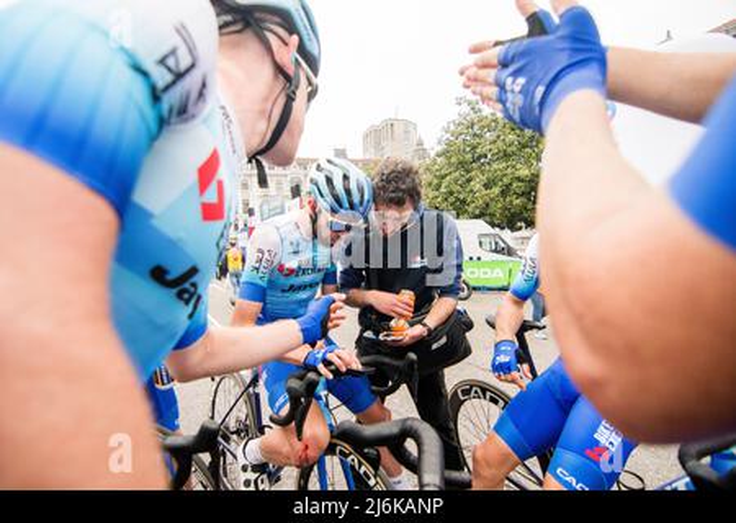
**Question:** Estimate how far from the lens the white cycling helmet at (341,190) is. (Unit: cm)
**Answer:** 138.6 cm.

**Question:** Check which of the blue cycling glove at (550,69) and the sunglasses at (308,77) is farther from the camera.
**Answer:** The sunglasses.

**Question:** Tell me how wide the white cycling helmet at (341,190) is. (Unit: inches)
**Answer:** 8.8 in.

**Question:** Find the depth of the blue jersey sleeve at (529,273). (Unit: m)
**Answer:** 1.361 m.

